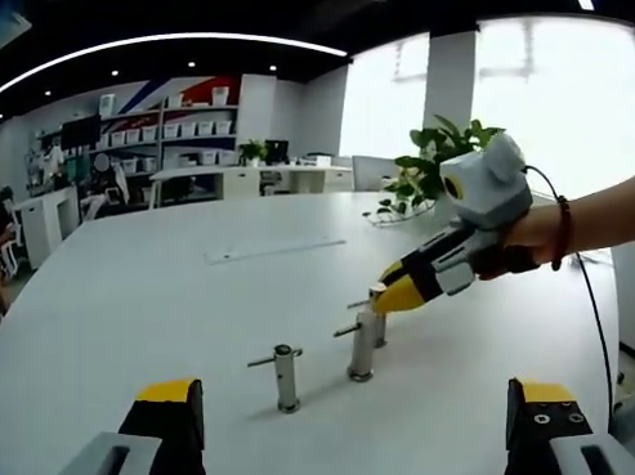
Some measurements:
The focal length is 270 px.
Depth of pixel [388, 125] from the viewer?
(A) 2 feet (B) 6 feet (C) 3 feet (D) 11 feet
D
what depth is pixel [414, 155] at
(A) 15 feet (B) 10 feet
B
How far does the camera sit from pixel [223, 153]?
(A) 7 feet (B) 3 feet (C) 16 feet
C
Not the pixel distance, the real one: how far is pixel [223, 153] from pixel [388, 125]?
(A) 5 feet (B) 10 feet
B
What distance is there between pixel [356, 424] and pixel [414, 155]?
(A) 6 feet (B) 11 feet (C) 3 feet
B
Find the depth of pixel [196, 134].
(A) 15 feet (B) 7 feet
A
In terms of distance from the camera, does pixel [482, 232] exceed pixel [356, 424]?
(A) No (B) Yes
B
